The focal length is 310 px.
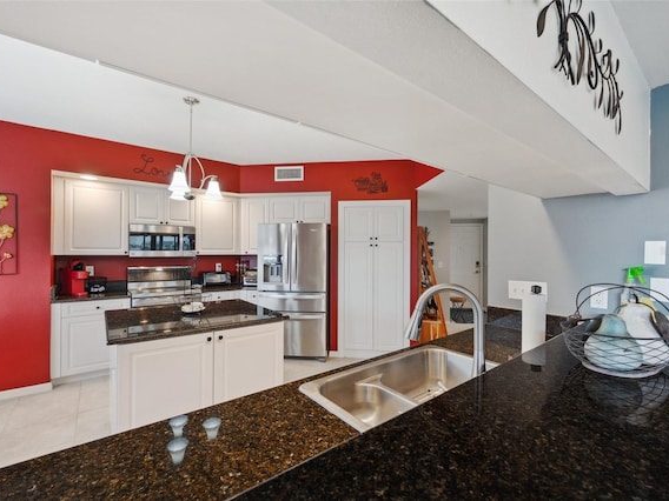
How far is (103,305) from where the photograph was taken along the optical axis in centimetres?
313

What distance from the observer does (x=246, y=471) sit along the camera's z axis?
1.98ft

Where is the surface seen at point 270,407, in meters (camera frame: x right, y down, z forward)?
(-0.19, 0.45, 0.88)

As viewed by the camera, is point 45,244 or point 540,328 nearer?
point 540,328

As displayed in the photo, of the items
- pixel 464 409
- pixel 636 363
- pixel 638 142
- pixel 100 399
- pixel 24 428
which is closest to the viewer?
pixel 464 409

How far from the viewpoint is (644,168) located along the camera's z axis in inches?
55.6

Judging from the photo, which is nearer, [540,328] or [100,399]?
[540,328]

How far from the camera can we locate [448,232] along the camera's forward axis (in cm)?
654

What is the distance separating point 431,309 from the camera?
4.20 meters

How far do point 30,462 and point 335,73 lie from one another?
100 centimetres

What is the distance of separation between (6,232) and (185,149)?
1.87m

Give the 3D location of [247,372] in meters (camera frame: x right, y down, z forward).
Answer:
(-0.62, 0.87, 2.18)

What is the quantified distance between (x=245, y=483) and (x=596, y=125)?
1224 millimetres

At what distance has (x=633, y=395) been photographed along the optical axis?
802 millimetres

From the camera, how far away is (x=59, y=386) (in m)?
2.95

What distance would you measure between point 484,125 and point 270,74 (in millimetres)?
544

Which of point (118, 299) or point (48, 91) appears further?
point (118, 299)

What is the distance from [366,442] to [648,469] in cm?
45

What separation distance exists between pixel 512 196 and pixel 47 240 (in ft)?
13.4

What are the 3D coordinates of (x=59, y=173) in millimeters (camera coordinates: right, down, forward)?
(-2776, -779, 3013)

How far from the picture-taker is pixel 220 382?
2.07m

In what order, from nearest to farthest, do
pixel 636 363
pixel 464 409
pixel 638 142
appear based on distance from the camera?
pixel 464 409 < pixel 636 363 < pixel 638 142

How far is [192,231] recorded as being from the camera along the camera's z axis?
12.7ft
